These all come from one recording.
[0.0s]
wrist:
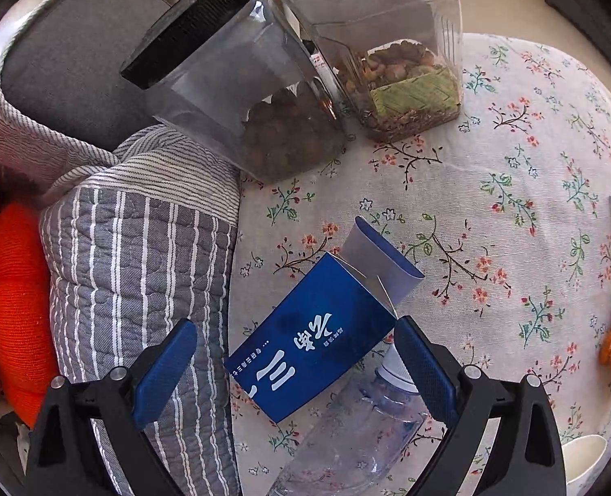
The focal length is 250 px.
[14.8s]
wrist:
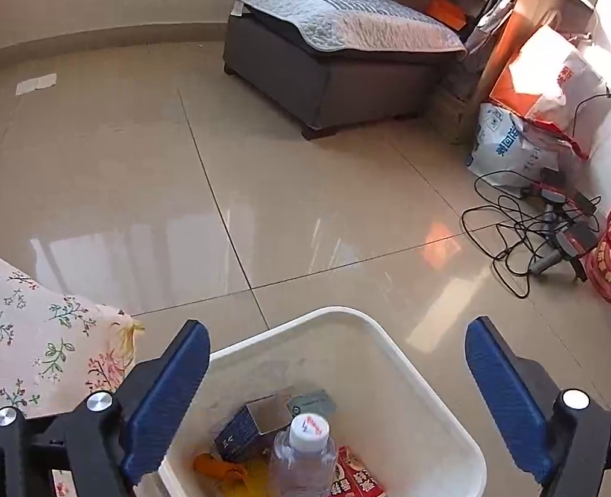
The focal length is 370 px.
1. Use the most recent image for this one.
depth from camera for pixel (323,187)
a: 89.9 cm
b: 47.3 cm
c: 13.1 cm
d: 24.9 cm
a: 89.9 cm
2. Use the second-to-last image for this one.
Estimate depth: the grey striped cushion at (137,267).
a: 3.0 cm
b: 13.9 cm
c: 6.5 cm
b: 13.9 cm
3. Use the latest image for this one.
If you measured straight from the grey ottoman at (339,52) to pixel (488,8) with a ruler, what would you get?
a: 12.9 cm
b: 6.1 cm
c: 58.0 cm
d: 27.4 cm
c: 58.0 cm
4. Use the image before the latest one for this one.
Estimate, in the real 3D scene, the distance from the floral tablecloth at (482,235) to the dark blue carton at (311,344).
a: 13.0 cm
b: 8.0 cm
a: 13.0 cm
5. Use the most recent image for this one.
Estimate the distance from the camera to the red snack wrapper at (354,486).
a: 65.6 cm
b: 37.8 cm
b: 37.8 cm
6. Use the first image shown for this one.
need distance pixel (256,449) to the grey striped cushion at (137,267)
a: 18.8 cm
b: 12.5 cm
a: 18.8 cm
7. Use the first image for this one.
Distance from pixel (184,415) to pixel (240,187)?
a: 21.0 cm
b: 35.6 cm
a: 21.0 cm
